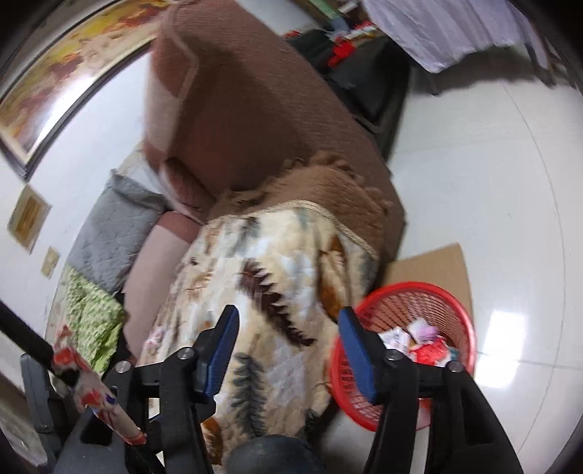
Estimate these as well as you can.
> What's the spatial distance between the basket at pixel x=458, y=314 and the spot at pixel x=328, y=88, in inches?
21.1 inches
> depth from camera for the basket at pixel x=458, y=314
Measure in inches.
8.3 inches
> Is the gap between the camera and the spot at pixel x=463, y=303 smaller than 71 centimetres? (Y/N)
Y
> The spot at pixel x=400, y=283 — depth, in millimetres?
294 millimetres
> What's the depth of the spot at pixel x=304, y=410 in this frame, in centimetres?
36.9 centimetres
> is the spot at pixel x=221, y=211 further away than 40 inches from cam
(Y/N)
N
